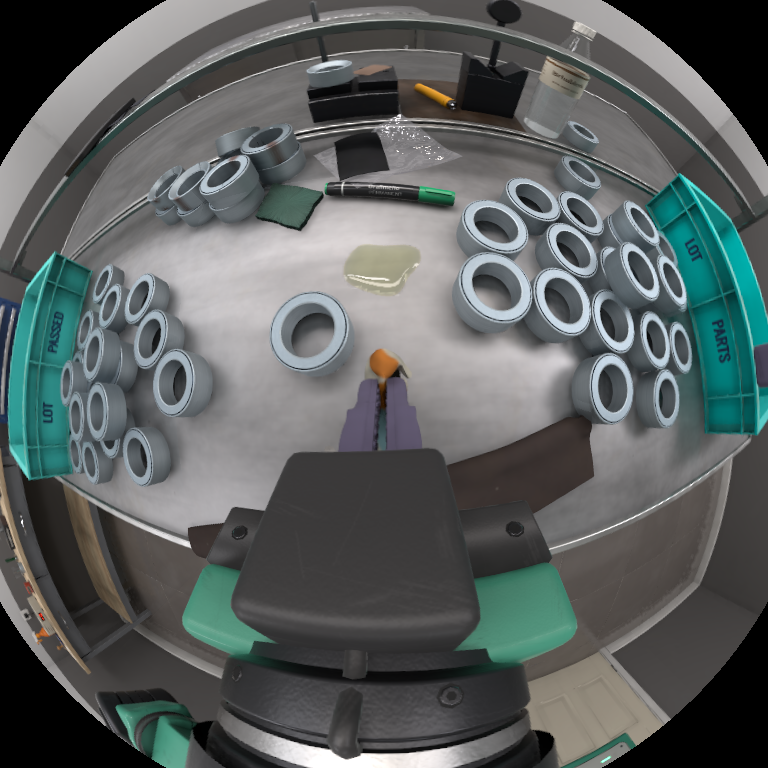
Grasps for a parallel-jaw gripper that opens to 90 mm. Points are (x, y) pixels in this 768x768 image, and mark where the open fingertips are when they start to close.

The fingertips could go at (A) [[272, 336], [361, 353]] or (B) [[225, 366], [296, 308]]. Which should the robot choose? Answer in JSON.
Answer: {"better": "A", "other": "finger_hits_object"}

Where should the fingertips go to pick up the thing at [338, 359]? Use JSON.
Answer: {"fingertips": [[282, 376], [350, 300]]}

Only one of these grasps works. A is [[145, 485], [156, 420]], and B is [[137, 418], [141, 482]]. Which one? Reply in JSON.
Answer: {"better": "A", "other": "blocked"}

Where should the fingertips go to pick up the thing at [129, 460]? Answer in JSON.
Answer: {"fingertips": [[152, 422], [155, 488]]}

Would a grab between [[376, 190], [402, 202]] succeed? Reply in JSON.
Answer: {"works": false, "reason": "too_narrow"}

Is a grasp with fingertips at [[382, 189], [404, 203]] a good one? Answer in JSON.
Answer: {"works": false, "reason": "too_narrow"}

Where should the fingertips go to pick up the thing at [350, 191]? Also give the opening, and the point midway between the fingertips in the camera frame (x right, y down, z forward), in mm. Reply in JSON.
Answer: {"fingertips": [[379, 212], [386, 178]], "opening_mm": 59, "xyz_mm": [-1, -206, 238]}

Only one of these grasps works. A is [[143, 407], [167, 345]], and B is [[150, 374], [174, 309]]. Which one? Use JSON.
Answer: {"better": "B", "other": "blocked"}

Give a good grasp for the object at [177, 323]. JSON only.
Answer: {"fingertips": [[151, 373], [177, 311]]}

